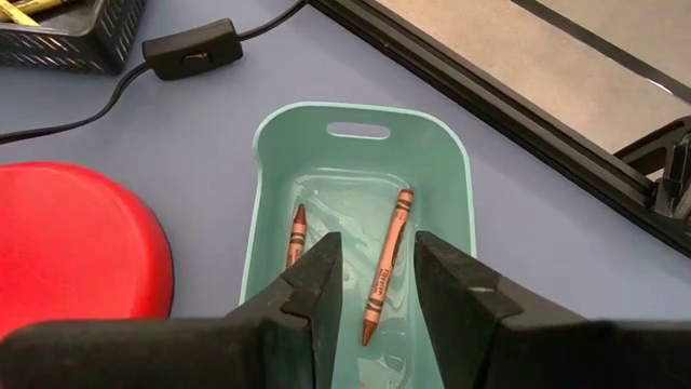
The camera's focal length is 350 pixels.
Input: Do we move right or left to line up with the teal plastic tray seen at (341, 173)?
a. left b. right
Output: a. left
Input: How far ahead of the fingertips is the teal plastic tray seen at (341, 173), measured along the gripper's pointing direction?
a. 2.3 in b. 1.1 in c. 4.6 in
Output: c. 4.6 in
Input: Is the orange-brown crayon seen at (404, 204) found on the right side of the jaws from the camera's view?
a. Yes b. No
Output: a. Yes
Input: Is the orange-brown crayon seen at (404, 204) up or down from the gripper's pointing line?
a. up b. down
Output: b. down
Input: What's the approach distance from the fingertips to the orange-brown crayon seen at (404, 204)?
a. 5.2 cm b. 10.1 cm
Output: b. 10.1 cm
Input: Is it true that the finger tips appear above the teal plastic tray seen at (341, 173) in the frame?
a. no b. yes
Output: a. no
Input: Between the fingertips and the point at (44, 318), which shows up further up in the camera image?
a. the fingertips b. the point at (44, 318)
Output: a. the fingertips
